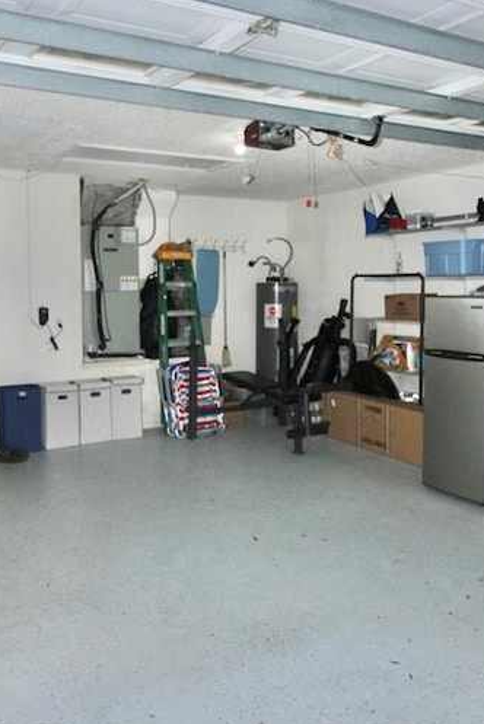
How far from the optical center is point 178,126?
4001 mm

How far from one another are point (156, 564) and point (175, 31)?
8.69 ft

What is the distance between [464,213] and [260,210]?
266 cm

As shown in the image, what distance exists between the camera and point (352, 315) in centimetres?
683

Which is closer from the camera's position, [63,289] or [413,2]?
[413,2]

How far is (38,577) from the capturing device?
3497 millimetres

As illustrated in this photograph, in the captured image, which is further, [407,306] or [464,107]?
[407,306]

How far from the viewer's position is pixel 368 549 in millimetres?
3871

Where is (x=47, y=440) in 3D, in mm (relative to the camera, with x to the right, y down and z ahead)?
(-1775, 702, 6070)

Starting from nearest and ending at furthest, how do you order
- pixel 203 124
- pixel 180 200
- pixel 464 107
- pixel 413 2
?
pixel 413 2, pixel 464 107, pixel 203 124, pixel 180 200

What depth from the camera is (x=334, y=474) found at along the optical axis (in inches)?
211

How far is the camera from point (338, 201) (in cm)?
701

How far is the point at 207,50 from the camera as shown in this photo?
258 cm

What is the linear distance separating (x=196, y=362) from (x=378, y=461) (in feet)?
6.37

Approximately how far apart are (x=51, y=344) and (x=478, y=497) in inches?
157

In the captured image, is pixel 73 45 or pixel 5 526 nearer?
pixel 73 45

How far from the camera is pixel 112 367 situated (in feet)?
22.2

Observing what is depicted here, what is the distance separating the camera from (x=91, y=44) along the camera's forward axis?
2.35 meters

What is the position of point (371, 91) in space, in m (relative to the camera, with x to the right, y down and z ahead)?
(0.60, -1.26, 3.04)

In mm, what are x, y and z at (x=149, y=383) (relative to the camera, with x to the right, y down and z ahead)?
(-971, 212, 6953)

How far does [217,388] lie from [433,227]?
259 centimetres

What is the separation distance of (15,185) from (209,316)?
2.53m

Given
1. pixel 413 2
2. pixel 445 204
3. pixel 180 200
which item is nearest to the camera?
pixel 413 2
